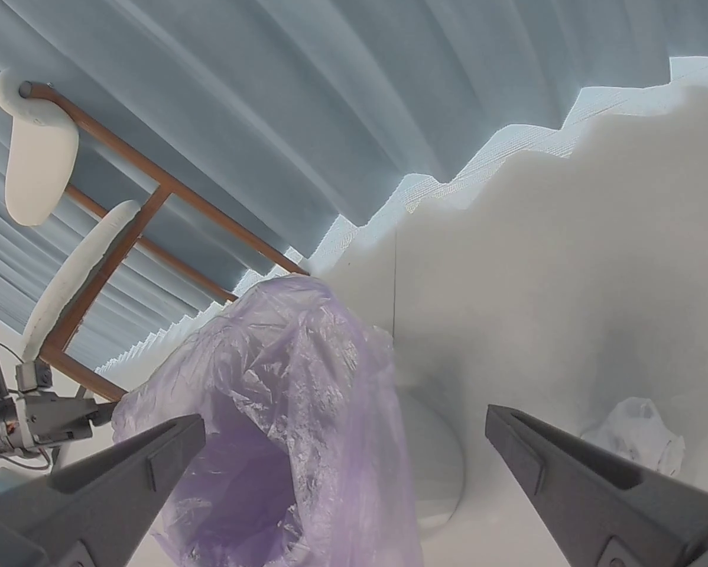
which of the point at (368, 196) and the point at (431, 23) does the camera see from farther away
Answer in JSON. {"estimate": "point at (368, 196)"}
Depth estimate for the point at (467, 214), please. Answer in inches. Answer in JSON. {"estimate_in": 19.8}
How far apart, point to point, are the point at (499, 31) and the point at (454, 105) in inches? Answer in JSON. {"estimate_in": 5.8}
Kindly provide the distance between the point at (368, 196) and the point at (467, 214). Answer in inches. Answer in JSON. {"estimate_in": 8.8}
